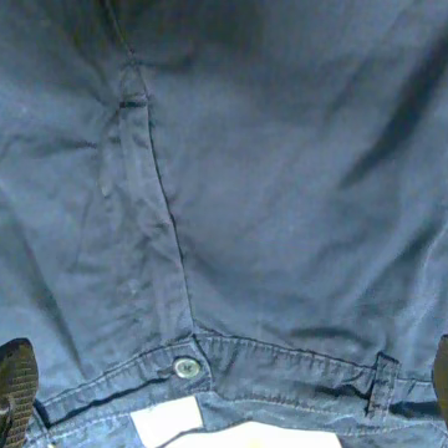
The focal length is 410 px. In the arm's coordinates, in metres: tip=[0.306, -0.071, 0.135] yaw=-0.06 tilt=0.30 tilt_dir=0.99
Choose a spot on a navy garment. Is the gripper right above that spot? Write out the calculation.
Navy garment: at (269, 188)
Spot straight below the gripper: (195, 245)
Gap right in the picture ≈ 0.039 m
Gap up in the picture ≈ 0.031 m
Picture right, in the arm's axes = (cos(yaw), sin(yaw)) = (cos(-0.06), sin(-0.06)) = (0.998, -0.060)
Picture up, in the arm's axes = (-sin(yaw), cos(yaw)) = (0.060, 0.998)
Move = gap right × picture right + gap up × picture up = 0.039 × (0.998, -0.060) + 0.031 × (0.060, 0.998) = (0.041, 0.029) m
Goal = tip + move = (0.306, -0.071) + (0.041, 0.029) = (0.347, -0.042) m
Distance to move = √(0.041² + 0.029²) = 0.050 m
Lined up (within 0.02 m)? 0.050 ≥ 0.02, so no
